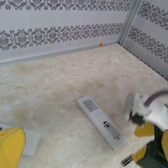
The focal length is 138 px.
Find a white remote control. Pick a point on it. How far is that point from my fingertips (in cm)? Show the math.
Where the fingertips would meet: pixel (93, 135), depth ≈ 9.4 cm
White remote control: pixel (100, 120), depth ≈ 38.8 cm
Forward = object depth − fingertip depth = 38.8 − 9.4 = 29.4 cm
Right of the fingertips ≈ 2.0 cm
Down from the fingertips ≈ 6.6 cm
Straight-line distance = √(forward² + right² + down²) = √(29.4² + 2.0² + 6.6²) = 30.2 cm
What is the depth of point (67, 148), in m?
0.33
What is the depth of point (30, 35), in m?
0.50
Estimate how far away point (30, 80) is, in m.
0.46
